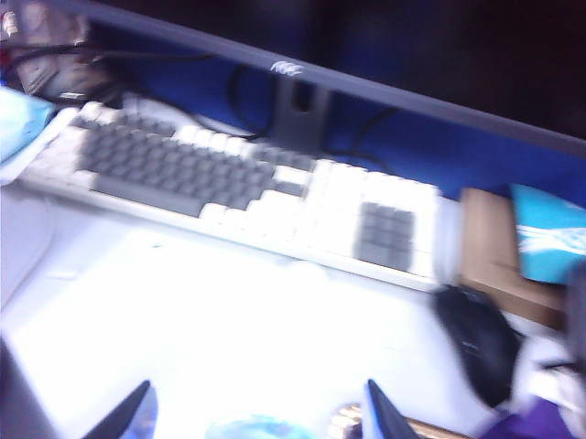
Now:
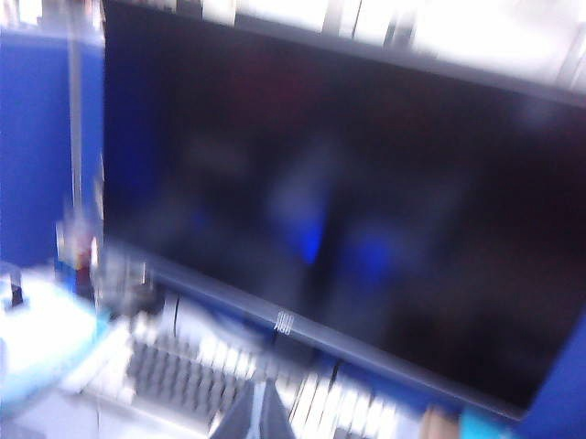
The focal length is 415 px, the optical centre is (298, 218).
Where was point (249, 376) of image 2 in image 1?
[243, 155]
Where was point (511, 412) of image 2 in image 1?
out of view
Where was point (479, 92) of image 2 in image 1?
out of view
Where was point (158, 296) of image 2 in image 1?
[112, 75]
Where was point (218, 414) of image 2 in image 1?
[211, 199]
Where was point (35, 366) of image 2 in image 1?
out of view
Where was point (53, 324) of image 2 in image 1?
out of view
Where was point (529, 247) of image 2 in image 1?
out of view
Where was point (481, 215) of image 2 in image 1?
out of view
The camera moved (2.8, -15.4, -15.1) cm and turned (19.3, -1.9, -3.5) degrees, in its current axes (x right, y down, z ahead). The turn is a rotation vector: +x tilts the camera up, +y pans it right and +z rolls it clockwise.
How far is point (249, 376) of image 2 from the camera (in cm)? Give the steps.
Match in image 1: (243, 155)
Lens distortion: small
Corrected for the turn = (243, 155) rotated by (-19.3, 1.9, 3.5) degrees = (256, 293)
Disparity in y = 293 − 376 = -83 px
Pixels from centre = 293 − 218 = 75 px
Depth = (focal length × move down − pixels from centre × move ahead) / disparity = (415 × (-15.4) − 75 × (-15.1)) / (-83) = (-6391 − (-1132.5)) / (-83) = -5258.5 / (-83) = 63.4 cm
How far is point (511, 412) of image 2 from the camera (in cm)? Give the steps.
Match in image 1: out of view, so can't triangulate
Depth ≈ 49.4 cm
